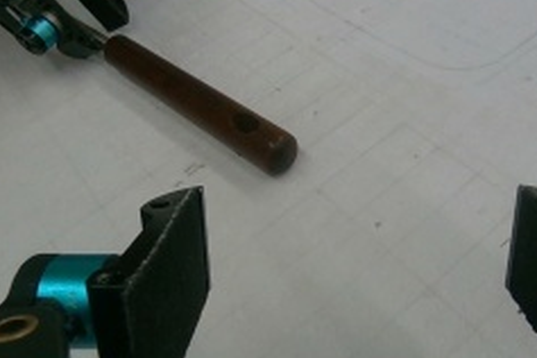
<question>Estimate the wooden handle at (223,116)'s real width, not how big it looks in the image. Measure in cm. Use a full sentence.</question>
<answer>The real-world width of the wooden handle at (223,116) is close to 1.6 centimeters.</answer>
